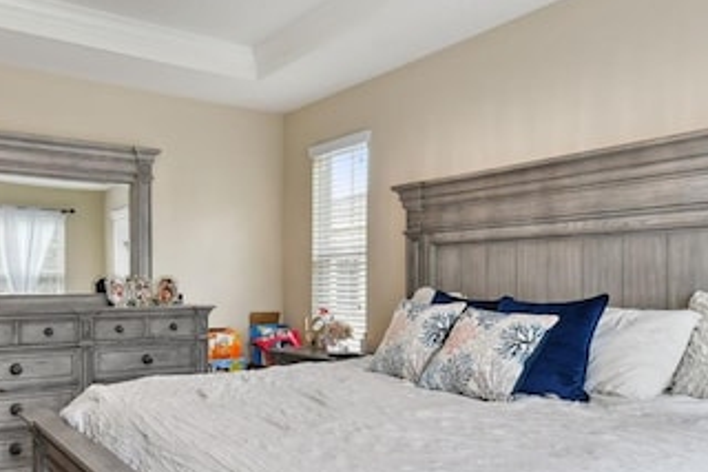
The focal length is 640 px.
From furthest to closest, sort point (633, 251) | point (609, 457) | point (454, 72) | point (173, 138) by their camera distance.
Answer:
point (173, 138), point (454, 72), point (633, 251), point (609, 457)

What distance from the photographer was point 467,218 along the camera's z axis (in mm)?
3633

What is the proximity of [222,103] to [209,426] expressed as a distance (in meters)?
3.50

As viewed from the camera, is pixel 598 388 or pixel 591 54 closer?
pixel 598 388

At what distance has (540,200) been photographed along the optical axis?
130 inches

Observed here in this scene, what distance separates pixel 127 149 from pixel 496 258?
2567 millimetres

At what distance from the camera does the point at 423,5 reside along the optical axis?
335 centimetres

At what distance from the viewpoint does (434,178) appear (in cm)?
398

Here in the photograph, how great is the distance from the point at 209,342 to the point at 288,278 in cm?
97

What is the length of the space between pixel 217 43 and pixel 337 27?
0.95 metres

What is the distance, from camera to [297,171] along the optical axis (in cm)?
512

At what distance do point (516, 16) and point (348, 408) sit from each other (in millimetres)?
2371

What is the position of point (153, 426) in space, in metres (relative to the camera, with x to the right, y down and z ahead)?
(-0.62, 0.58, 1.86)

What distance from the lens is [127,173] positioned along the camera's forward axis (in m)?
4.35

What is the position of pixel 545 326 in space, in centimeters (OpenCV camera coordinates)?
(71, 35, 254)

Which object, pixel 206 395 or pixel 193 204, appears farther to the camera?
pixel 193 204

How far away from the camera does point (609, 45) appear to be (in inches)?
127

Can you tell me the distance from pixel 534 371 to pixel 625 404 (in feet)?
1.02

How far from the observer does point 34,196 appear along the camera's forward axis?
13.1ft

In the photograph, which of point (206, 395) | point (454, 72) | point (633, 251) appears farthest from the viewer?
point (454, 72)

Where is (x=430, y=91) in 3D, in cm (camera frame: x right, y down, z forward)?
(43, -85, 407)

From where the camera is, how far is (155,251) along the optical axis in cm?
451

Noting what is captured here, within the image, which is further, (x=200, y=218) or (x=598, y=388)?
(x=200, y=218)
